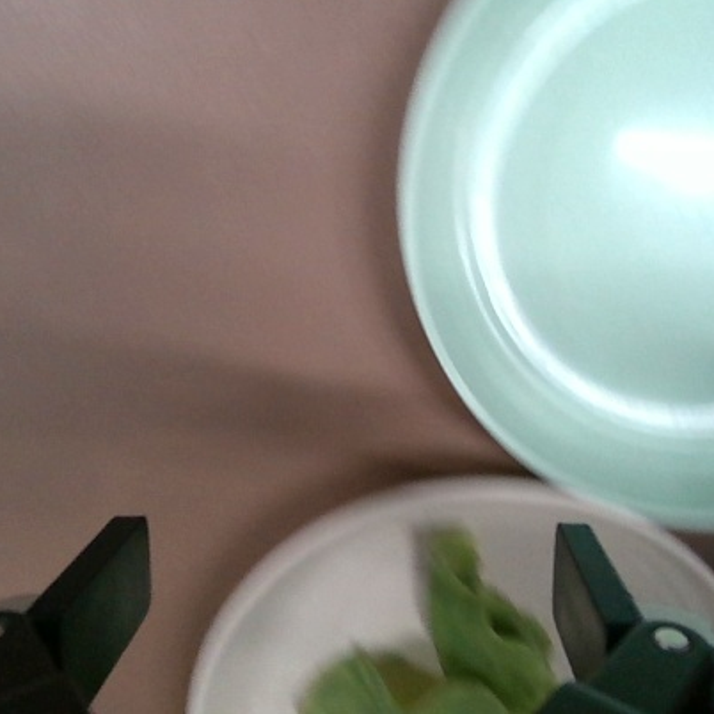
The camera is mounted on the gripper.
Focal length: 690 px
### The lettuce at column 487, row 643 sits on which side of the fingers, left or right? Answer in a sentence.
The answer is right.

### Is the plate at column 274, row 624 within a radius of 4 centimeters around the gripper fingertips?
No

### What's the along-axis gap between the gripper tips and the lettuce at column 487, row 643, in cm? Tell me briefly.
Something like 6.1 centimeters.

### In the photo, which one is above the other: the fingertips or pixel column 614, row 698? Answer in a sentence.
In the photo, the fingertips are above pixel column 614, row 698.

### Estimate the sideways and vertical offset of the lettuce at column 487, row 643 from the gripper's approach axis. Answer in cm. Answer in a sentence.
Shift 4.1 centimeters right and 6.0 centimeters down.

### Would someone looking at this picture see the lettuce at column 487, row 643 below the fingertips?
Yes.

